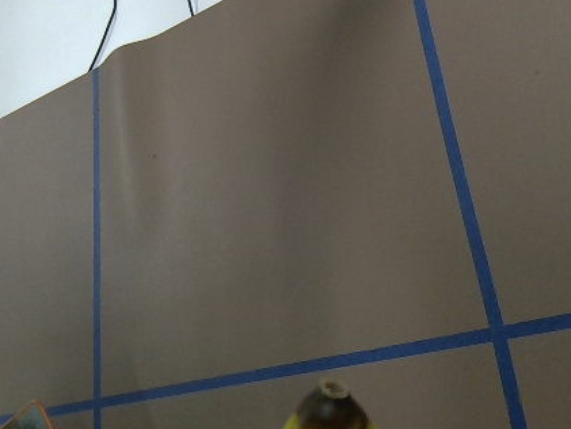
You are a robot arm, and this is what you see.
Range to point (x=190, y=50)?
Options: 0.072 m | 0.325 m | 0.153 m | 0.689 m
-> 0.689 m
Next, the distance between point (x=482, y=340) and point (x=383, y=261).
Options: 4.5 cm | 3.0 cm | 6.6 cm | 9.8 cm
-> 9.8 cm
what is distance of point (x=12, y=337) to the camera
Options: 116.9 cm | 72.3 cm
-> 72.3 cm
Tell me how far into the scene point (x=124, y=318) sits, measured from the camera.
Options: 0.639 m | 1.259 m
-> 0.639 m
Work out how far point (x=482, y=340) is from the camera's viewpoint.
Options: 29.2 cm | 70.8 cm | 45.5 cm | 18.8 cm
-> 45.5 cm
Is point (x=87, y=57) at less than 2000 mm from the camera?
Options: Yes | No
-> Yes
